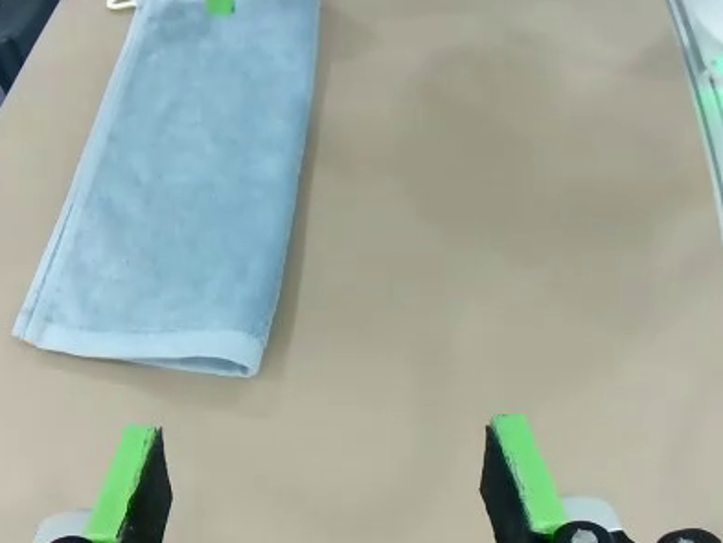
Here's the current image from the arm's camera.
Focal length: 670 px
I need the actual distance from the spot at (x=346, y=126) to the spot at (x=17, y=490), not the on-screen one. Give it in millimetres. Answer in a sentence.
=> The Euclidean distance from the spot at (x=346, y=126) to the spot at (x=17, y=490) measures 349 mm.
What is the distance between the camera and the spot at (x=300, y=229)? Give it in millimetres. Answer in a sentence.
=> Relative to the camera, the spot at (x=300, y=229) sits at a depth of 459 mm.
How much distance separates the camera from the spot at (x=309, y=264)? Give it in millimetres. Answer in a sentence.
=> Relative to the camera, the spot at (x=309, y=264) sits at a depth of 446 mm.
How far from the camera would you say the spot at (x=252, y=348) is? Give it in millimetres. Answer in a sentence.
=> From the viewpoint of this photo, the spot at (x=252, y=348) is 408 mm away.
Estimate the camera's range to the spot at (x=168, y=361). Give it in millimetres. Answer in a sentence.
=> Looking through the camera, the spot at (x=168, y=361) is about 408 mm away.
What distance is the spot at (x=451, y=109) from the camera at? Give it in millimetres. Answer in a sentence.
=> In camera coordinates, the spot at (x=451, y=109) has a depth of 515 mm.
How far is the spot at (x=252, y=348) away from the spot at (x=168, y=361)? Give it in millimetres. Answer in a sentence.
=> The distance of the spot at (x=252, y=348) from the spot at (x=168, y=361) is about 56 mm.
